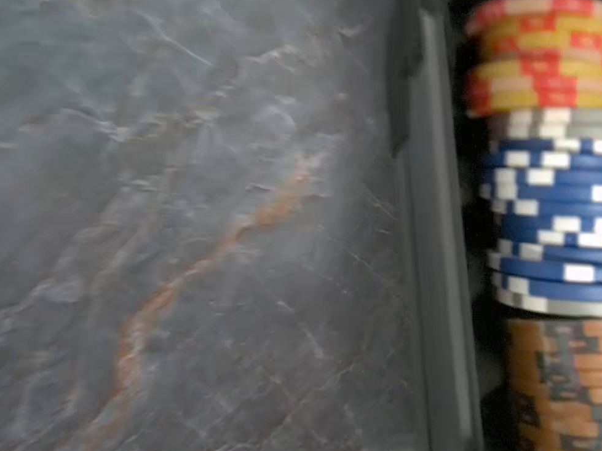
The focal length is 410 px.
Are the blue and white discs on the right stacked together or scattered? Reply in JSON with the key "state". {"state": "stacked together"}
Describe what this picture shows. A blurry close-up shows a grey marble-patterned surface with white and rusty-orange veins, next to a dark case edge with colourful poker chips on the right.
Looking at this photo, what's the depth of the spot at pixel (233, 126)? 14.7 centimetres
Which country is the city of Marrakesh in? Marrakesh is in Morocco.
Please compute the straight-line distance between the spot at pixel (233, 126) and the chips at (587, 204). 10.9 centimetres
